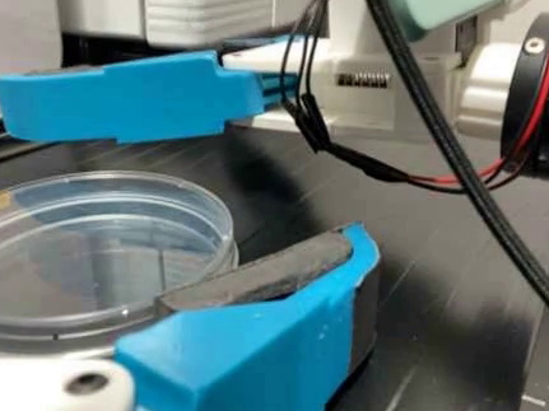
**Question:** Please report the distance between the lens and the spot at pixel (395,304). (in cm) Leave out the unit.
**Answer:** 19.0

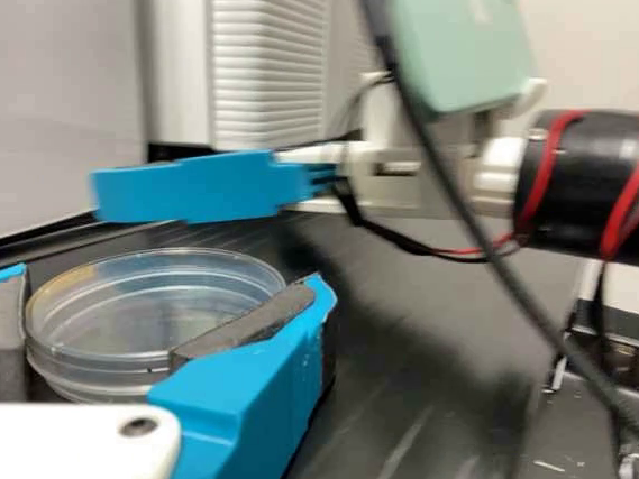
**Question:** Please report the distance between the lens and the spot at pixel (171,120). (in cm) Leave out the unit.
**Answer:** 40.2

